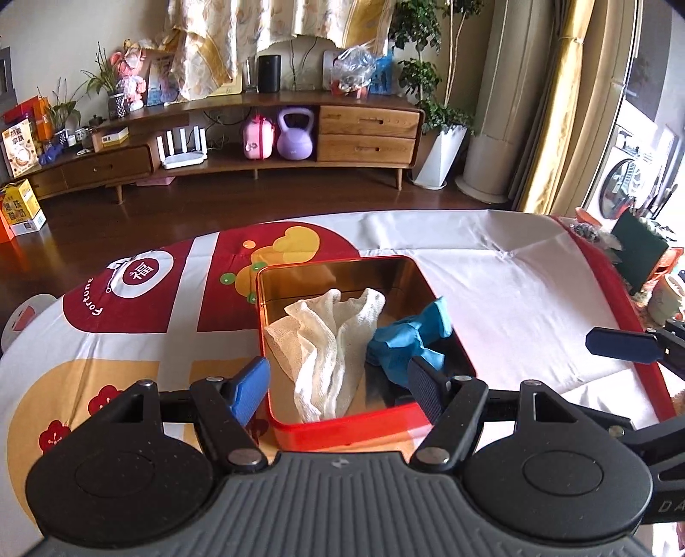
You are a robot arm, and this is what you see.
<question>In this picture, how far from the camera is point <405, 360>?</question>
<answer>275mm.</answer>
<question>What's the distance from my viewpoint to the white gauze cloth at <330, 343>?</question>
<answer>288mm.</answer>
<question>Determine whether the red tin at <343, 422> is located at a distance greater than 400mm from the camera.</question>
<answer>No.</answer>
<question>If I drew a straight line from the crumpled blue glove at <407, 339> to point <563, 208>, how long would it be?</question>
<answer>1793mm.</answer>
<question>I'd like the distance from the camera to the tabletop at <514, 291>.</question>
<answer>429mm.</answer>
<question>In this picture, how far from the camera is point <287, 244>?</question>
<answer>466mm.</answer>
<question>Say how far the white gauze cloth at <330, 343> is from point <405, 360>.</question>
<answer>69mm.</answer>
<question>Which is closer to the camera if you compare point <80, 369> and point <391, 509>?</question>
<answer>Point <391, 509>.</answer>
